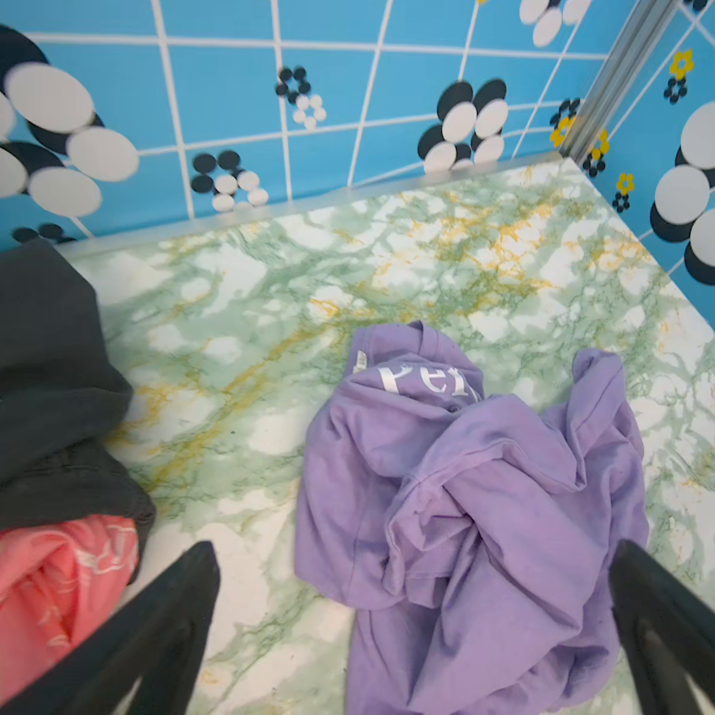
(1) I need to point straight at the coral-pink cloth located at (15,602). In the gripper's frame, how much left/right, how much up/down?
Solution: Left by 215 mm, down by 134 mm.
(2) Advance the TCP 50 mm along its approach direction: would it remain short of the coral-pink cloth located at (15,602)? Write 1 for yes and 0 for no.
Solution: 1
